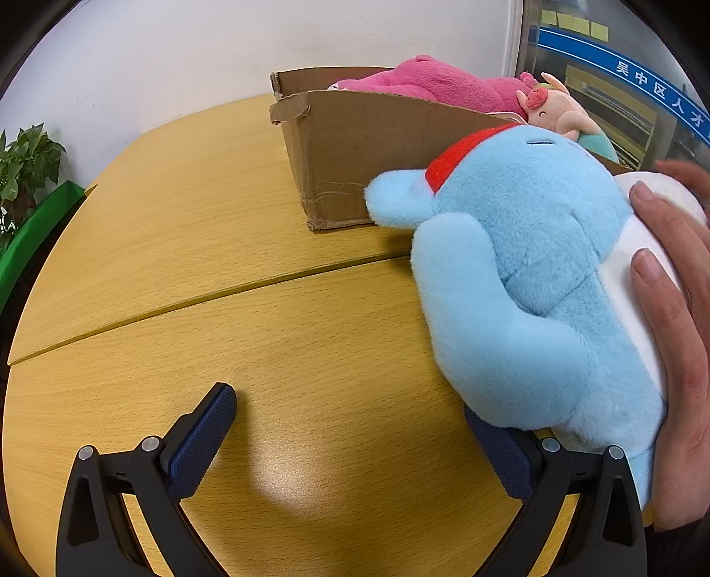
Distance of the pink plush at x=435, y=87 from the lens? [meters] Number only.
0.220
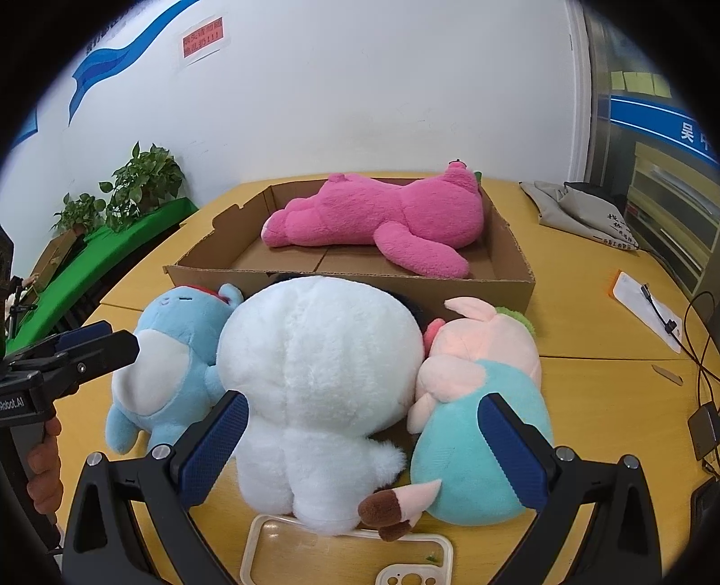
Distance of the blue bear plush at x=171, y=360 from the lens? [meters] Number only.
0.195
